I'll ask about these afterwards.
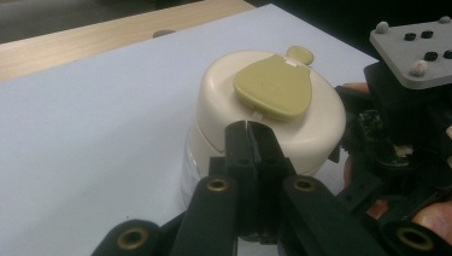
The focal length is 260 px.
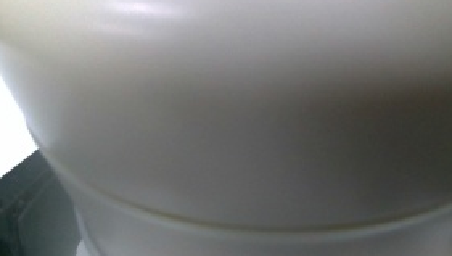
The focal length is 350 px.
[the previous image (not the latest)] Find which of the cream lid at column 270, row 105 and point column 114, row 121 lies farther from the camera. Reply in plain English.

Comparing the cream lid at column 270, row 105 with point column 114, row 121, the object at greater depth is point column 114, row 121.

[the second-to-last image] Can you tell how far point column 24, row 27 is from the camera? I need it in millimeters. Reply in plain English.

In camera coordinates, point column 24, row 27 has a depth of 1359 mm.

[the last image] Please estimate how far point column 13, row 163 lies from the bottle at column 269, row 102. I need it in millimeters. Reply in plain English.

The vector from point column 13, row 163 to the bottle at column 269, row 102 has a length of 168 mm.

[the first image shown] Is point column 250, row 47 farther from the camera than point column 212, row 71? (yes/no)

Yes

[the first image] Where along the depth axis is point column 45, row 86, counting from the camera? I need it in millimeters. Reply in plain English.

The camera's distance to point column 45, row 86 comes out to 261 mm.

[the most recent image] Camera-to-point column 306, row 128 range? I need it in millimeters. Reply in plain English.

Point column 306, row 128 sits 46 mm from the camera.

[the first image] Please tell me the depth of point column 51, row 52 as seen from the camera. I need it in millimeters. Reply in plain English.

Relative to the camera, point column 51, row 52 sits at a depth of 334 mm.

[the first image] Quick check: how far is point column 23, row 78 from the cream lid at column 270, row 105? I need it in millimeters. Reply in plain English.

Measured in 3D, the distance from point column 23, row 78 to the cream lid at column 270, row 105 is 278 mm.

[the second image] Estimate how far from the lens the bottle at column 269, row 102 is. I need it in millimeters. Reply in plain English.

The camera is separated from the bottle at column 269, row 102 by 45 mm.

